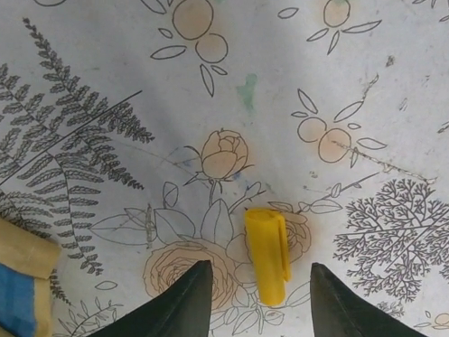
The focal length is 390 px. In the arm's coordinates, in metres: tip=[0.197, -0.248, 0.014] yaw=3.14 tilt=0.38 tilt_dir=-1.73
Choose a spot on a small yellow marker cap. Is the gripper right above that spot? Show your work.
Small yellow marker cap: pixel (265, 220)
Going straight down, the gripper lands at: (262, 264)
Gap right in the image ~ 0.001 m
Gap up in the image ~ 0.019 m
Image right, in the arm's axes = (cos(yaw), sin(yaw)) = (cos(3.14), sin(3.14)) = (-1.000, 0.002)
Image up, in the arm's axes = (-sin(yaw), cos(yaw)) = (-0.002, -1.000)
Move = gap right * image right + gap up * image up = 0.001 * (-1.000, 0.002) + 0.019 * (-0.002, -1.000) = (-0.001, -0.019) m
Goal = tip + move = (0.197, -0.248) + (-0.001, -0.019) = (0.196, -0.267) m
Length of the move = sqrt((-0.001)**2 + (-0.019)**2) = 0.019 m
Lined up (within 0.02 m)? 0.019 < 0.02, so yes
